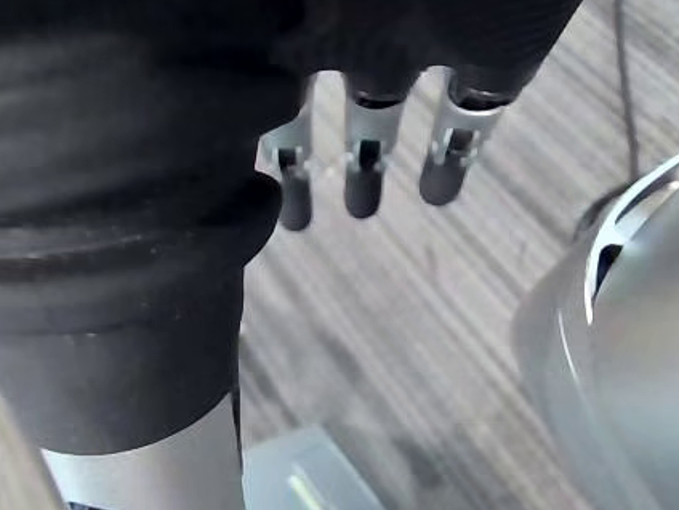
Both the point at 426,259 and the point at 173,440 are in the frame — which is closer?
the point at 173,440

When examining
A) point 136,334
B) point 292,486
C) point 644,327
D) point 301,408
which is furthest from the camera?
point 301,408

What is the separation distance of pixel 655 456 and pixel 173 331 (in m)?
0.14

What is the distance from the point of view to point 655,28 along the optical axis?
528 mm

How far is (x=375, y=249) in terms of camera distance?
25.91 inches

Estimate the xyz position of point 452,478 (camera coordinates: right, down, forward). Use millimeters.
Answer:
(138, 274, 590)

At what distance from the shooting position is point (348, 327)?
0.67 metres

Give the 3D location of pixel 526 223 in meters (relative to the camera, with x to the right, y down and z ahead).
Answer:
(0.220, -0.037, 0.571)

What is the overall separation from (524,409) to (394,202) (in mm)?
299

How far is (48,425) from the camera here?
61 millimetres

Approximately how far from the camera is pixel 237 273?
0.07 m

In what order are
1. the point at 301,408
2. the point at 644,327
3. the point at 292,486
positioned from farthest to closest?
the point at 301,408, the point at 292,486, the point at 644,327

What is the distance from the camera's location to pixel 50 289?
0.169ft

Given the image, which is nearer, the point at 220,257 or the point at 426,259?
the point at 220,257

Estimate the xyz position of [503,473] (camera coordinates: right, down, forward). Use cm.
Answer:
(19.2, 25.6, 56.2)

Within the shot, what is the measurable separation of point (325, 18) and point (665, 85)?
590 millimetres

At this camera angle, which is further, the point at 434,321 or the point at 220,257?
the point at 434,321

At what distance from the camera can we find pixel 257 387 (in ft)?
2.41

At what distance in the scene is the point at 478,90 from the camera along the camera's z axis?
0.405 feet

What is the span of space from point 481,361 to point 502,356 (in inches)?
1.00

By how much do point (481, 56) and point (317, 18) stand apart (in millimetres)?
43

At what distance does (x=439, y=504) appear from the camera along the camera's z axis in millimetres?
595
